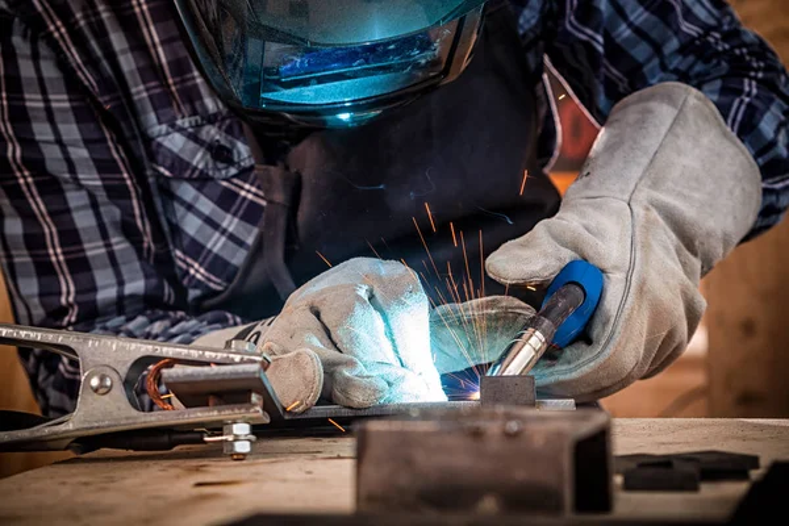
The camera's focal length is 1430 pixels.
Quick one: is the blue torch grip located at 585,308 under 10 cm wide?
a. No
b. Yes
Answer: b
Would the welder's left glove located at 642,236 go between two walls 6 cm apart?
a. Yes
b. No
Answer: b
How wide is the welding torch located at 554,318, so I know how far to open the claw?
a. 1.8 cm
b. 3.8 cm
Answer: b
